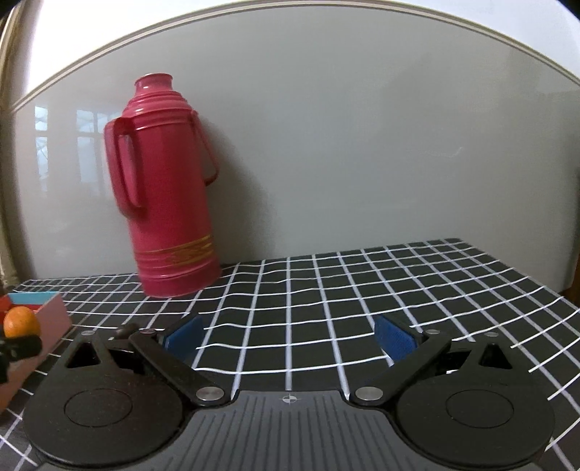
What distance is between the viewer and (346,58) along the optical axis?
1.384 ft

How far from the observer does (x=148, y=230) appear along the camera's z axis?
1.178 ft

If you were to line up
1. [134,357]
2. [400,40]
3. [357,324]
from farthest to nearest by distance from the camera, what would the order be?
[400,40]
[357,324]
[134,357]

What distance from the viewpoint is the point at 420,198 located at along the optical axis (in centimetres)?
49.8

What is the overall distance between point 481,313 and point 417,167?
333 millimetres

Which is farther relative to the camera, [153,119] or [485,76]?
[485,76]

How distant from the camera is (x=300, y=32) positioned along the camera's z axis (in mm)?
406

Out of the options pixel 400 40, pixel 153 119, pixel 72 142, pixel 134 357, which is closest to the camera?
pixel 134 357

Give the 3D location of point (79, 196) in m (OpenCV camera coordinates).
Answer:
(-0.488, -0.126, 0.492)

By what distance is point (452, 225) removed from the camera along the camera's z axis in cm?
51.3

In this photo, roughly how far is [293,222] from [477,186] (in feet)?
1.396

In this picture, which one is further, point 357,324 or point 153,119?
point 153,119

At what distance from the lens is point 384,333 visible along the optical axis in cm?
11.6

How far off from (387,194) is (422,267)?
0.559 feet

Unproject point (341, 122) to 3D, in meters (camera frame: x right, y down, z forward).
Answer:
(0.100, -0.238, 0.460)

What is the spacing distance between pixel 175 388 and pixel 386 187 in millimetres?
511

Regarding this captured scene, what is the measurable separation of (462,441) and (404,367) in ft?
0.103

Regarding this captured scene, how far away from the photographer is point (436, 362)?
0.232 ft

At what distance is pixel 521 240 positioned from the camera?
522 millimetres

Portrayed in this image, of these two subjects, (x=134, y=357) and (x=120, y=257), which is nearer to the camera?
(x=134, y=357)

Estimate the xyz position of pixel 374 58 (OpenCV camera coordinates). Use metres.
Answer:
(0.173, -0.380, 0.420)

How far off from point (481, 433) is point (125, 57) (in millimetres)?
714

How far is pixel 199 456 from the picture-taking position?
0.119ft
